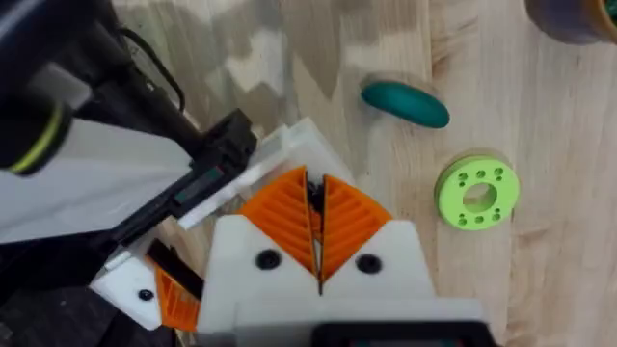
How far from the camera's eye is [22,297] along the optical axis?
4.982 ft

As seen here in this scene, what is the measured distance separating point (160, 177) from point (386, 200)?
0.29m

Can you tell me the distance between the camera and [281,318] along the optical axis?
0.328 ft

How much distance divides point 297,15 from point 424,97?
0.14 metres

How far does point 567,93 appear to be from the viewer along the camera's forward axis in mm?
365

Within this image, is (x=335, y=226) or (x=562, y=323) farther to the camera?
(x=562, y=323)

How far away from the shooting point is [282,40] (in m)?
0.34

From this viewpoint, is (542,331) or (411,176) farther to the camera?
(542,331)

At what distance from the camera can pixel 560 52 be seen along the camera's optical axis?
1.145 ft

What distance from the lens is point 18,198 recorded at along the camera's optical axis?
11.8cm

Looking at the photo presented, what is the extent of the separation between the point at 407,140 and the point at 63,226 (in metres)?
0.31

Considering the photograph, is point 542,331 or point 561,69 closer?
point 561,69

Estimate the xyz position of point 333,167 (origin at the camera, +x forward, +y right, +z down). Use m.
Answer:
(0.203, 0.012, -0.001)

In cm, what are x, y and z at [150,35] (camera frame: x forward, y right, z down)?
(33.2, -15.3, -12.5)

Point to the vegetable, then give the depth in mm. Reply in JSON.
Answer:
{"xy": [405, 102], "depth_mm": 332}

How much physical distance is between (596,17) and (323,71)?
0.22 m

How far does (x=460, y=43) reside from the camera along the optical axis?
34.3 centimetres

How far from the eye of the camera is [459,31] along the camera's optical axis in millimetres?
338
